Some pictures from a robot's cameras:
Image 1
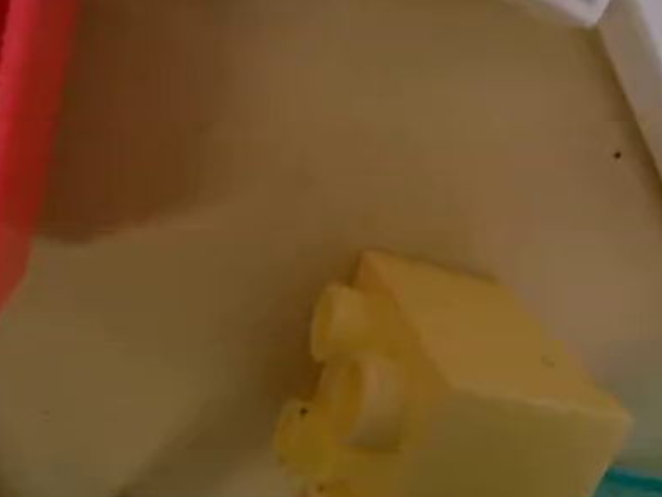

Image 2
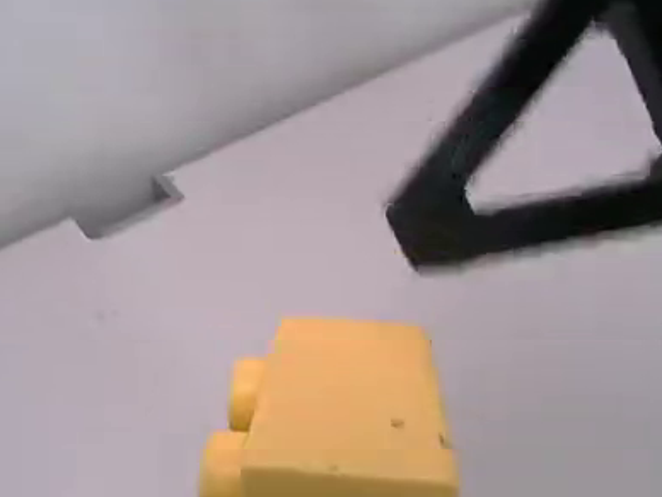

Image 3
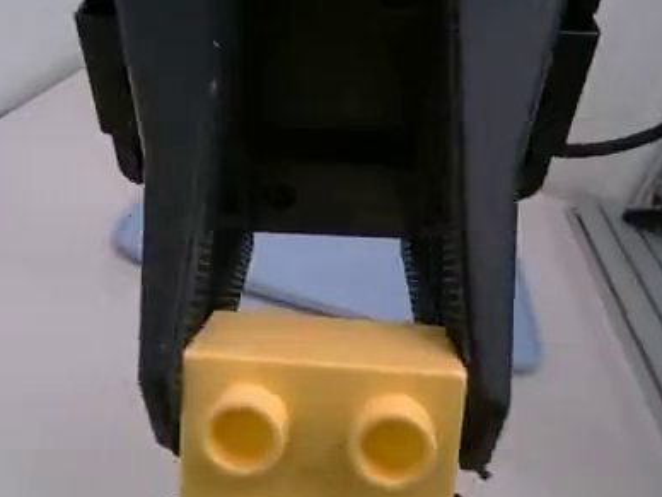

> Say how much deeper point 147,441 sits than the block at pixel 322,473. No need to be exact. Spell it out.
thirty-two centimetres
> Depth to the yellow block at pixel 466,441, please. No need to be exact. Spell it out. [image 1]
six centimetres
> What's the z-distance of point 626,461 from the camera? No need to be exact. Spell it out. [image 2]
thirty centimetres
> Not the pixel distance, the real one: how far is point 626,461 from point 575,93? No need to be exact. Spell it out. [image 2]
thirty centimetres
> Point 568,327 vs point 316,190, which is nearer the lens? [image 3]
point 316,190
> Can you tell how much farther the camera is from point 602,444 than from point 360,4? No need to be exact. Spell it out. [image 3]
thirty-nine centimetres
